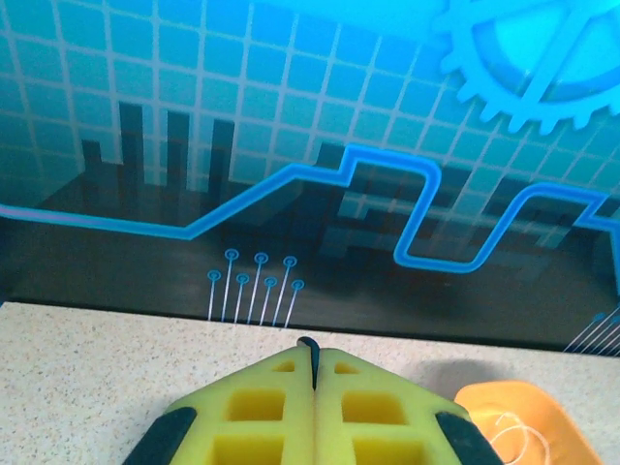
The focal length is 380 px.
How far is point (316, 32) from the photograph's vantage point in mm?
323

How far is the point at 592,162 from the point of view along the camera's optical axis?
424mm

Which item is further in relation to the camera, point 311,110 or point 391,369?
point 391,369

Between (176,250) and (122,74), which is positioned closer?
(122,74)

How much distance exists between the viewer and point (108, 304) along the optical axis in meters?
0.50

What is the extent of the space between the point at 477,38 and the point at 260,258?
32.8cm

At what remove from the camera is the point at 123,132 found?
363mm

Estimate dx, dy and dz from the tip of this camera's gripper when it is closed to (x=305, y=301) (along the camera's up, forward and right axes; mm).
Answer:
(-64, 437, -7)

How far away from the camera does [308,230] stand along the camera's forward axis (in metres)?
0.45

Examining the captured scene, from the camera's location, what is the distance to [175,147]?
377mm

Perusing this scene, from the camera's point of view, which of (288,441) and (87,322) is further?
(87,322)

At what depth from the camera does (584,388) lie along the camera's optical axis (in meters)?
0.60

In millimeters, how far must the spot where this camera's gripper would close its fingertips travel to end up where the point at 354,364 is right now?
16

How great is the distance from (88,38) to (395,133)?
289 millimetres

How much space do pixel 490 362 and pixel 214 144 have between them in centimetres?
52.8

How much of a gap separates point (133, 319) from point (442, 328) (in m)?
0.46

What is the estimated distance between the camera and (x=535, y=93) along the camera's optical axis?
1.215 ft

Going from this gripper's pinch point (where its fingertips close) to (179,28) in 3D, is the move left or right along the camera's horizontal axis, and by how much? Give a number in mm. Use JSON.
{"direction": "left", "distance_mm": 110}

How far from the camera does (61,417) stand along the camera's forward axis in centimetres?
39.5

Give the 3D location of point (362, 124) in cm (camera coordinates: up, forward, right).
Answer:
(10.8, 37.7, 5.3)

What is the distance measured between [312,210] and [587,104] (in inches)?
12.03

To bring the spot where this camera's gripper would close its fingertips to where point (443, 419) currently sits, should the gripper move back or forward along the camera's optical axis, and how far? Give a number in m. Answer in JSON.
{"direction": "back", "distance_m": 0.033}

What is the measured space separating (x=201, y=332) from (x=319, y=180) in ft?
0.88

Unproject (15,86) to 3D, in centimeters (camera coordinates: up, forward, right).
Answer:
(12.9, 33.0, -26.0)

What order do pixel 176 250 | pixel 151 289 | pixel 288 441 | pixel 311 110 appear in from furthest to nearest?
pixel 151 289
pixel 176 250
pixel 311 110
pixel 288 441

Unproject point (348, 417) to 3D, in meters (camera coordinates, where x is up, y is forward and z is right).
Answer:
(-0.034, 0.068, 0.007)

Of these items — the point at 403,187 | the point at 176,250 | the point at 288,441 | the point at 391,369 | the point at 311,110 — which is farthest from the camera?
the point at 391,369
